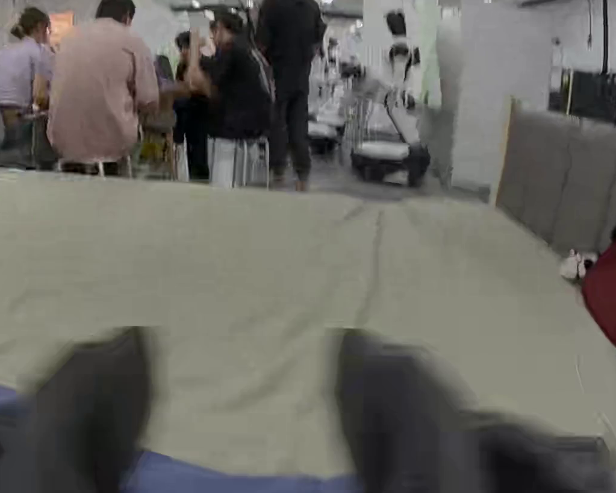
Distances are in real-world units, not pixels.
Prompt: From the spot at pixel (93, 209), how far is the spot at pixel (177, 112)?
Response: Approx. 1.44 m.

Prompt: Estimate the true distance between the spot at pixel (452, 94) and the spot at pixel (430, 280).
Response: Approx. 2.89 m.

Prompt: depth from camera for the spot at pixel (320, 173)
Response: Approx. 3.19 m.

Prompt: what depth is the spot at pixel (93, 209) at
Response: Approx. 0.75 m.

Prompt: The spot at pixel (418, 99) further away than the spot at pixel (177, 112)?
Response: Yep.

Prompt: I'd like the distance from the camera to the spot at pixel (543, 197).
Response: Approx. 0.87 m.

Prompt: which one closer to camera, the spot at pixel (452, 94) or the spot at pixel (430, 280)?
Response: The spot at pixel (430, 280).

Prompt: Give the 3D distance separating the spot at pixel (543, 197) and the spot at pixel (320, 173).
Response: Approx. 2.46 m.

